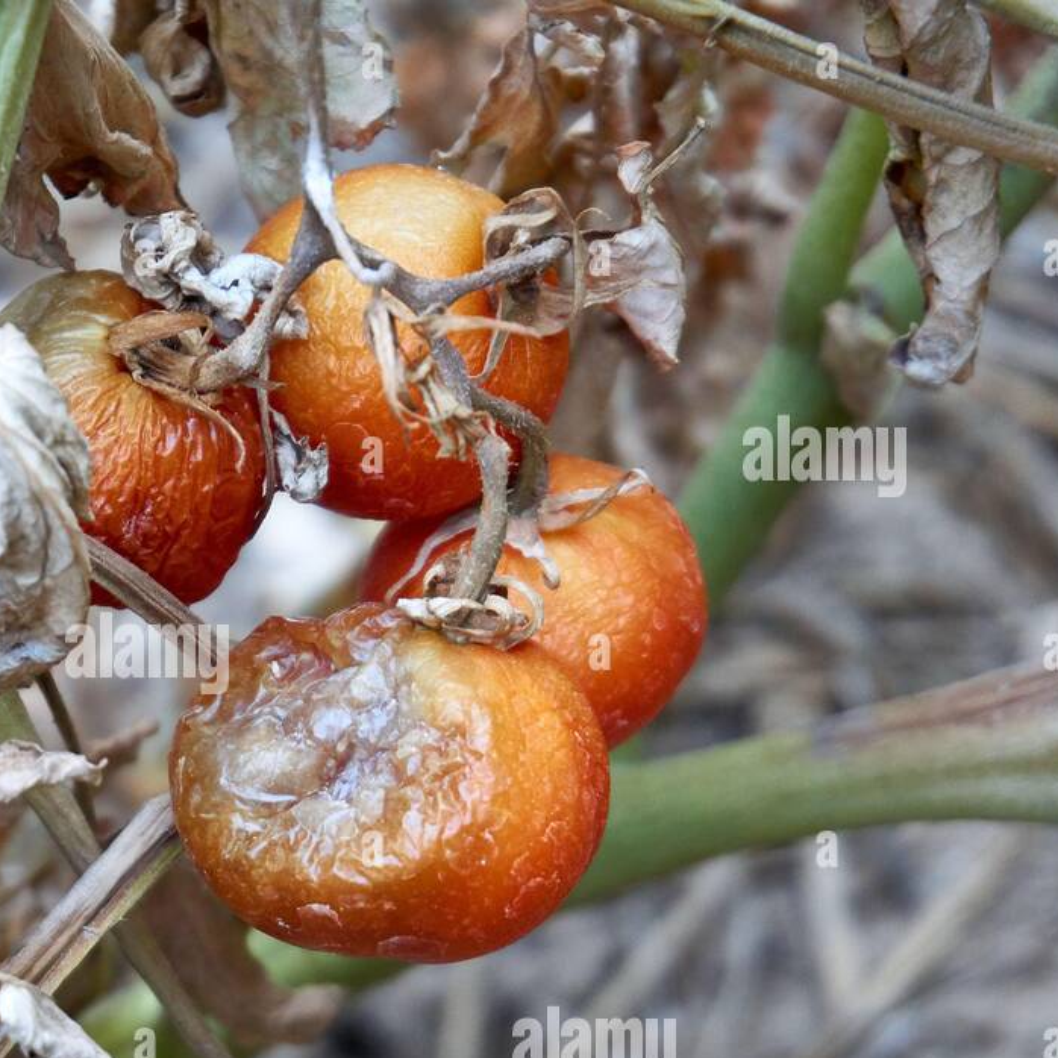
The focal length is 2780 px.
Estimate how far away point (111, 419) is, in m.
0.358
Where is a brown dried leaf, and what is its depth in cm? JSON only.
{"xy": [21, 525], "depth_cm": 32.7}
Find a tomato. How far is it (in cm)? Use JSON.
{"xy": [390, 787], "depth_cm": 34.6}
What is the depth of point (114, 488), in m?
0.359
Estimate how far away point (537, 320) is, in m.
0.360
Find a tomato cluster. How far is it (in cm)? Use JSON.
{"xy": [372, 693], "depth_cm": 35.2}
